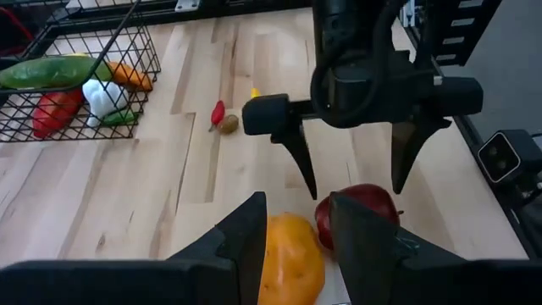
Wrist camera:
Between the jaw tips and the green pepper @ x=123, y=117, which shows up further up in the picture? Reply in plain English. The green pepper @ x=123, y=117 is further up in the picture.
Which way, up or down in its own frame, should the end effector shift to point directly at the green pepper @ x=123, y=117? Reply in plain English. It's down.
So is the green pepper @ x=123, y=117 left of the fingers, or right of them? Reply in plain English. Left, judging by the image.
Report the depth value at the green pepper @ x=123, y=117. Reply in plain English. Roughly 16.4 inches from the viewpoint.
